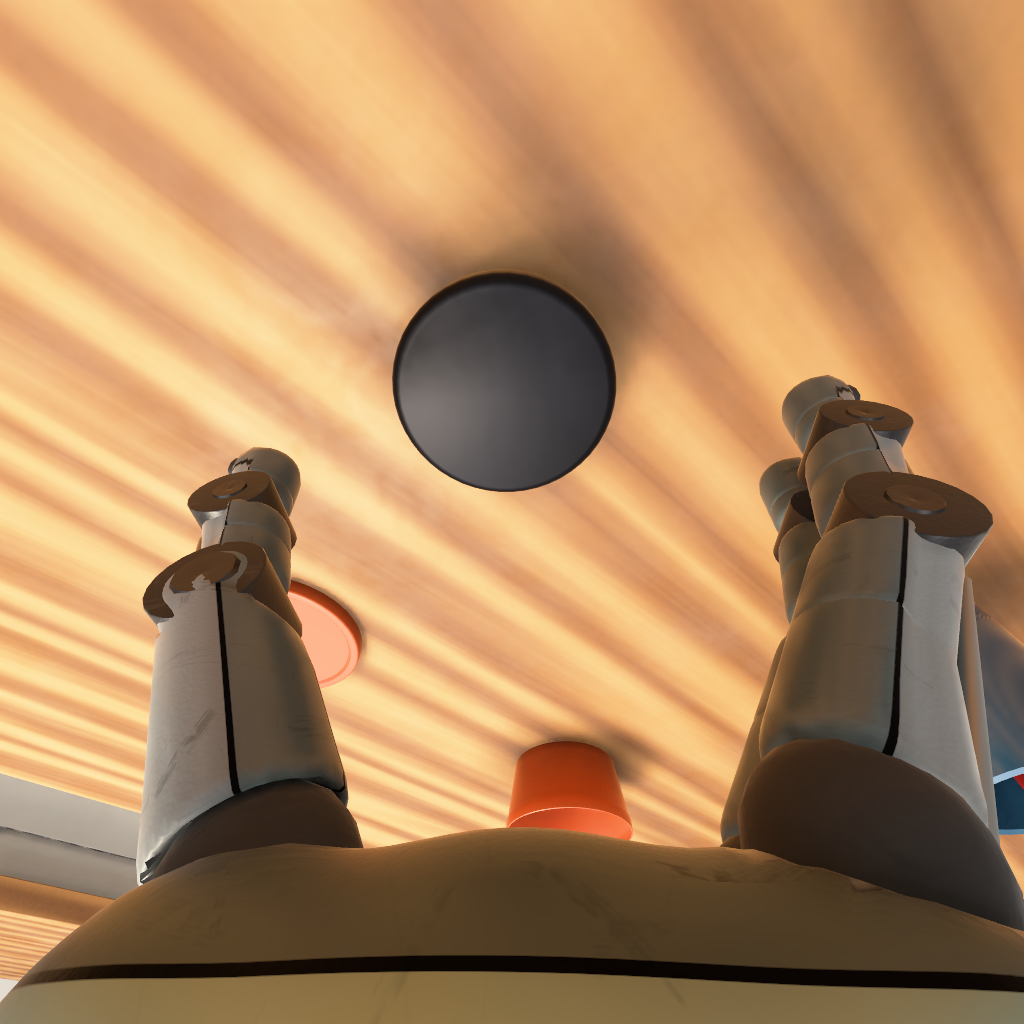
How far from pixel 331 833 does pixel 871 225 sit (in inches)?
9.11

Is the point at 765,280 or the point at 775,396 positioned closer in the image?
the point at 765,280

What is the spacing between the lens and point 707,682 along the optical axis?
31.8 cm

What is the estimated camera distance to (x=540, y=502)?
23.3 cm

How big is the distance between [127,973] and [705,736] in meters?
0.40

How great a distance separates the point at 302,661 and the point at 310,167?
17.0 cm

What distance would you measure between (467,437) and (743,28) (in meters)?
0.15

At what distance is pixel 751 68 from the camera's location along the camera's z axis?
139 mm

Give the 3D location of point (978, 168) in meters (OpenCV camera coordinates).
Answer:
(0.157, -0.116, 0.151)

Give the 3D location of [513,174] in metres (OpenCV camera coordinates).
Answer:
(0.001, -0.116, 0.155)

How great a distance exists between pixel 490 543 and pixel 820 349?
175 millimetres

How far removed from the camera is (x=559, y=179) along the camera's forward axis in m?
0.16

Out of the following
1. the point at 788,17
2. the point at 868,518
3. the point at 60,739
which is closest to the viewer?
the point at 868,518

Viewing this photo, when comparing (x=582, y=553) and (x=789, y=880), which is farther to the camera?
(x=582, y=553)

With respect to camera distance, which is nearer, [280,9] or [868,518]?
[868,518]

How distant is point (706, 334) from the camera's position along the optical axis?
184mm

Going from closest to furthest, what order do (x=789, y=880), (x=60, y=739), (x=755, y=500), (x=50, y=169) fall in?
(x=789, y=880) → (x=50, y=169) → (x=755, y=500) → (x=60, y=739)

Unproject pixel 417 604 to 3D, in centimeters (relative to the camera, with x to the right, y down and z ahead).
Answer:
(-5.9, 5.8, 28.0)

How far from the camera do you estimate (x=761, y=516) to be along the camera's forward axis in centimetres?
23.5

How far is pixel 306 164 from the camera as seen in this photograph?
155 mm

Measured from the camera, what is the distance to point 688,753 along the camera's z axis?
37.5 cm

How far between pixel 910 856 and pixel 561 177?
187 millimetres

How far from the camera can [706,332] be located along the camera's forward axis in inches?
7.21
